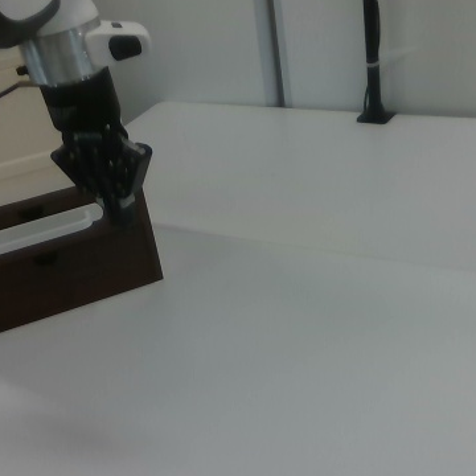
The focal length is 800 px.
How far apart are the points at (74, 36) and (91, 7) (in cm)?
4.1
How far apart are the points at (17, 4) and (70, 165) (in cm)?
23.4
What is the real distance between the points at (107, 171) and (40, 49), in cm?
14.8
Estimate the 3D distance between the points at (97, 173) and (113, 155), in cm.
4.3
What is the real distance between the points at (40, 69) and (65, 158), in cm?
12.7
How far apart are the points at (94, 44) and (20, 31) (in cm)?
9.6
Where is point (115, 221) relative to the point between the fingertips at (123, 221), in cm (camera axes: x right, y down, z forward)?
-0.9, 0.0, -0.2
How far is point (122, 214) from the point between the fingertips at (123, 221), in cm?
2.2
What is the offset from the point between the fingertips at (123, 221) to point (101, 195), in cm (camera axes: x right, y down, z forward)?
-2.2, -2.8, -2.4
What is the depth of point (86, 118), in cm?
83.8
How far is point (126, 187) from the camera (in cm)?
88.9
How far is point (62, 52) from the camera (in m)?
0.796
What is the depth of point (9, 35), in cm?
72.0
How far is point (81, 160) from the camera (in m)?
0.894
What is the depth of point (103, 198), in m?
0.920
